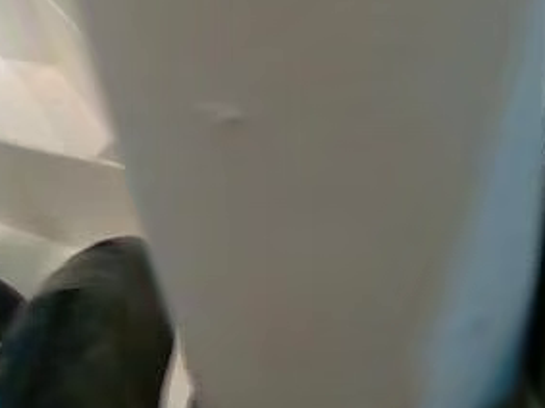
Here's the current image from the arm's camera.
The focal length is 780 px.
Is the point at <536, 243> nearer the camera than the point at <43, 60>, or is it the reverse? point at <536, 243>
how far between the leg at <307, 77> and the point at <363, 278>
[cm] 1.7
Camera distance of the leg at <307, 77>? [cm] 5.3
